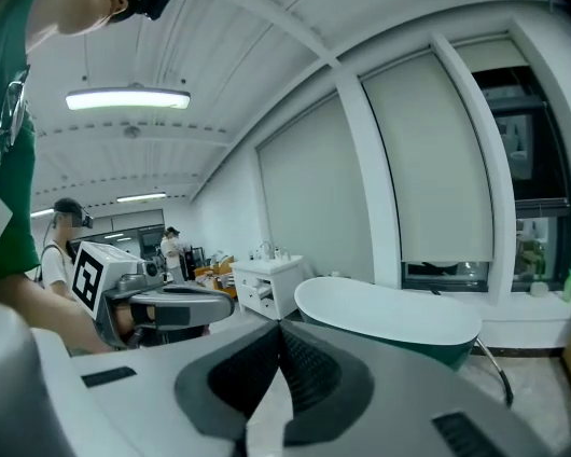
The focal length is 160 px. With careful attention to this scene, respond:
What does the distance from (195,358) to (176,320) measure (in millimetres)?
103

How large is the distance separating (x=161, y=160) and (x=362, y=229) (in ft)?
11.34

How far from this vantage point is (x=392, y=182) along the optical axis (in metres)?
1.22

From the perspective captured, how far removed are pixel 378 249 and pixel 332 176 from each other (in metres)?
0.86

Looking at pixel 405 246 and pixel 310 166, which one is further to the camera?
pixel 310 166

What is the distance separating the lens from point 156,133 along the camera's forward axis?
161.4 cm

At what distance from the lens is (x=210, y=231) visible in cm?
391.6

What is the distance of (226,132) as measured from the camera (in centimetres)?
228.5

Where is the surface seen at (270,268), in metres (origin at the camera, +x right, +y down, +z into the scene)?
(-0.142, 0.392, 1.543)

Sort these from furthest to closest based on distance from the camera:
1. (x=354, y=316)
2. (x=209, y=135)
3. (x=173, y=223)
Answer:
1. (x=173, y=223)
2. (x=209, y=135)
3. (x=354, y=316)

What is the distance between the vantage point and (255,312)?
2.12 m

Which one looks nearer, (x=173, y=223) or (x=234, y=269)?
(x=234, y=269)

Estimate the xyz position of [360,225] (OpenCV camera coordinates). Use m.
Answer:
(0.710, -0.032, 1.471)

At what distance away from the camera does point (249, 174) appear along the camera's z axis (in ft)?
7.86

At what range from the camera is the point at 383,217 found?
46.85 inches

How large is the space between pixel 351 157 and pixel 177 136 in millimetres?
2172

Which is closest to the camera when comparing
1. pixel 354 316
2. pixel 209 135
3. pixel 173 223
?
pixel 354 316

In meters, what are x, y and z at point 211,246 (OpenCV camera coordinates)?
(-1.940, 0.451, 4.035)

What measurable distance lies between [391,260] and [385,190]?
0.56 meters

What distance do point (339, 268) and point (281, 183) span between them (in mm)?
1301

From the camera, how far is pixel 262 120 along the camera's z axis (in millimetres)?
2015

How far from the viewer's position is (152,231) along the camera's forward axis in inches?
162.70

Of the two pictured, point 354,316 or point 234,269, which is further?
point 234,269
